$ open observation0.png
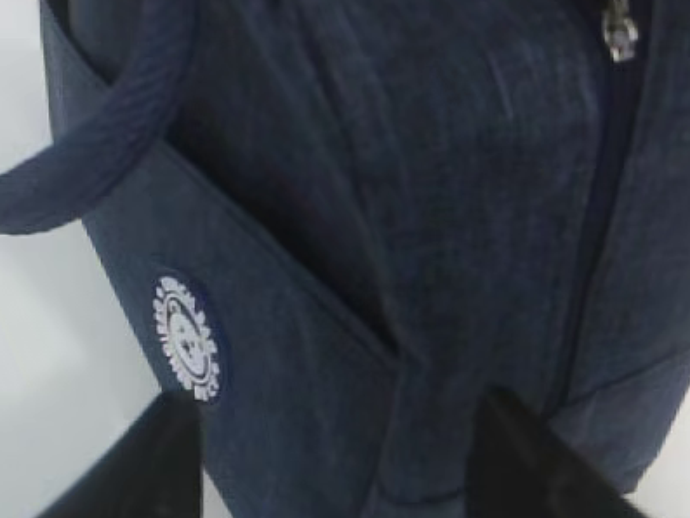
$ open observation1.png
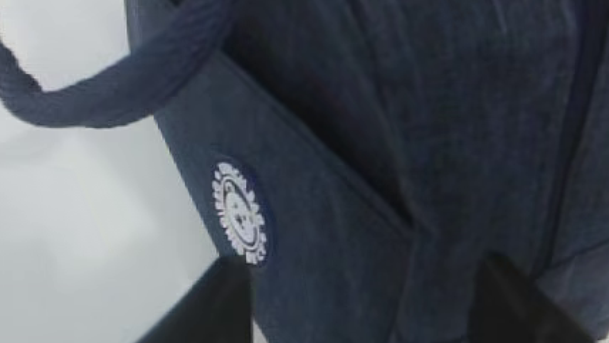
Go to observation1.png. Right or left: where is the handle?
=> Left.
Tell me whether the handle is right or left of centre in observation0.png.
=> Left.
